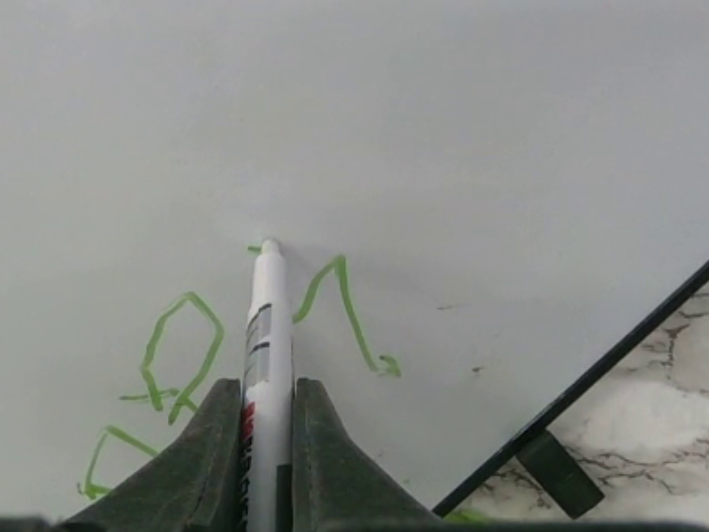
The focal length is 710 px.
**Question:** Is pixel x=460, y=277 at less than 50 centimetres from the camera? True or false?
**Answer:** true

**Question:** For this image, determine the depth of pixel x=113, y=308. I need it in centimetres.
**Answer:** Roughly 17.2 centimetres from the viewpoint.

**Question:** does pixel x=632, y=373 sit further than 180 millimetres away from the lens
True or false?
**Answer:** true

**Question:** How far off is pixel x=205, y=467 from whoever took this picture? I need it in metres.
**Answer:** Pixel x=205, y=467 sits about 0.095 metres away.

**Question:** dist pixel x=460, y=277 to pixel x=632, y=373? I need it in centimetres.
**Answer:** 8.6 centimetres or so.

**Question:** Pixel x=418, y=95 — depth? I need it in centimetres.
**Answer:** It's 17.5 centimetres away.

